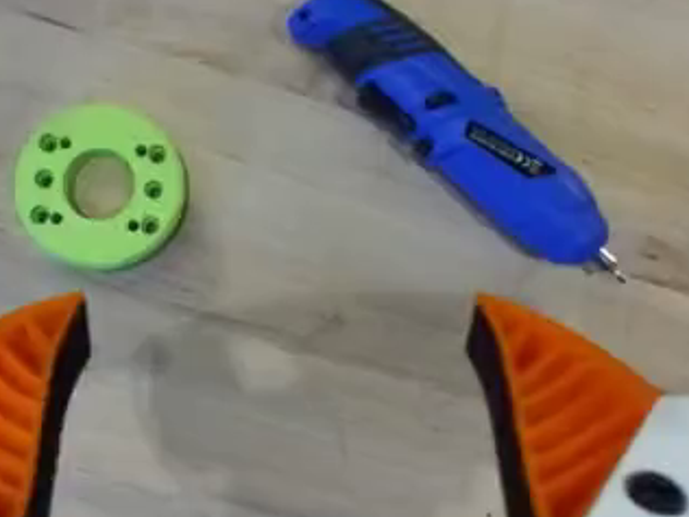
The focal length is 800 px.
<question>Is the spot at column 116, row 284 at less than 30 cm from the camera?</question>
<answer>no</answer>
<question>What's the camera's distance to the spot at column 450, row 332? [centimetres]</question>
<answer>45.7 cm</answer>
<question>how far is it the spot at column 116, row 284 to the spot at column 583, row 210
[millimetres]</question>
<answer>251 mm</answer>
